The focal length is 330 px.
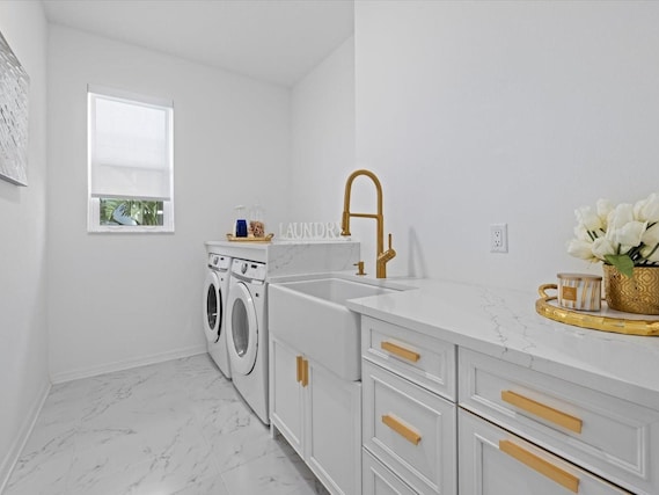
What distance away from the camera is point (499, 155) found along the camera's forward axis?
1.37m

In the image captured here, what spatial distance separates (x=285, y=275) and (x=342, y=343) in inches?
30.3

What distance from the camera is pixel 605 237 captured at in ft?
2.75

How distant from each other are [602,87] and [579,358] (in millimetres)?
967

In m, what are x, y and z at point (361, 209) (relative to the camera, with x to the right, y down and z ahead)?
(0.21, -0.25, 2.16)

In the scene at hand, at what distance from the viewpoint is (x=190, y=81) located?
2.93 meters

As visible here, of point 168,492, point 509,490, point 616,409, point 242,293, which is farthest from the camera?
point 242,293

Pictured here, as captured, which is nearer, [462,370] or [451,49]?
[462,370]

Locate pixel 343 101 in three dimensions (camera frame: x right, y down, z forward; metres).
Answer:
(0.11, -1.20, 2.69)

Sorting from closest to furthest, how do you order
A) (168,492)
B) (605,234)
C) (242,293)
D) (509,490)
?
(509,490)
(605,234)
(168,492)
(242,293)

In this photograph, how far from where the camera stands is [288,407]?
157 centimetres

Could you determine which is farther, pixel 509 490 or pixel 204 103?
pixel 204 103

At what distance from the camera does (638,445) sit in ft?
1.64

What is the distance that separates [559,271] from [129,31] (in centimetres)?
321

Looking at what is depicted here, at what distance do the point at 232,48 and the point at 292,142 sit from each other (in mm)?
992

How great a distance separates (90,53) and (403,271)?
285 centimetres

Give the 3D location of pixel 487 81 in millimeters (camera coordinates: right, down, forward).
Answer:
(678, -713, 1405)

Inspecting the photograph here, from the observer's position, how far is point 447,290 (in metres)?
1.36

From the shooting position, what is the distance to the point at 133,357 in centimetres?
271

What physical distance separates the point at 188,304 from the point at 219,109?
1811mm

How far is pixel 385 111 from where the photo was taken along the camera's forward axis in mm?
1948

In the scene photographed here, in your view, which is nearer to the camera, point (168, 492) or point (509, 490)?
point (509, 490)

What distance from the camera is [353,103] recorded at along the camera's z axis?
2.57m
